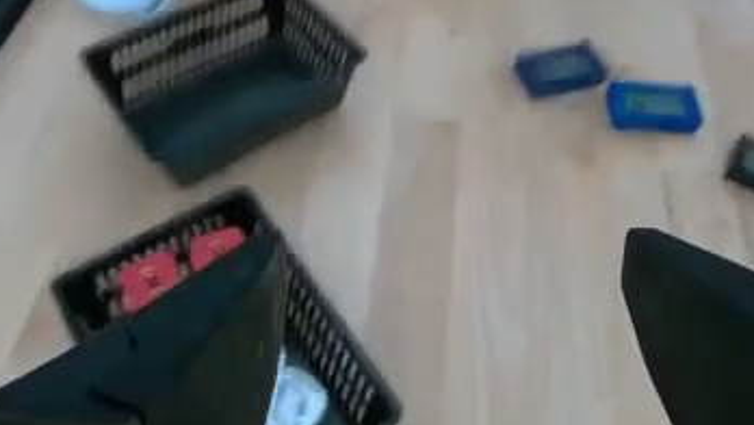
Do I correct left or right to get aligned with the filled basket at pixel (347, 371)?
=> left
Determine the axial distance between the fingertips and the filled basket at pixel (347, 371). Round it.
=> 19 centimeters
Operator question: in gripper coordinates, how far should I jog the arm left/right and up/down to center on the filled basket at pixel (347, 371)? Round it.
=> 3 centimeters to the left / 17 centimeters down
